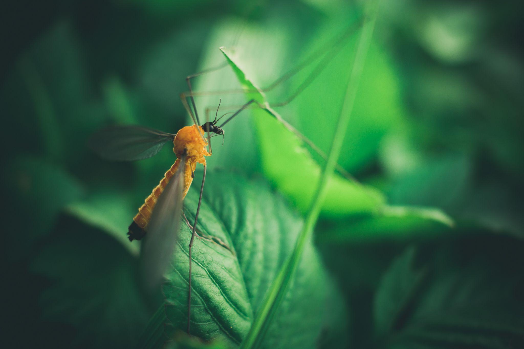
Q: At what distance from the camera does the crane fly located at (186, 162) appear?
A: 4.7 cm.
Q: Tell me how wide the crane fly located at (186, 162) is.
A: 4.1 cm.
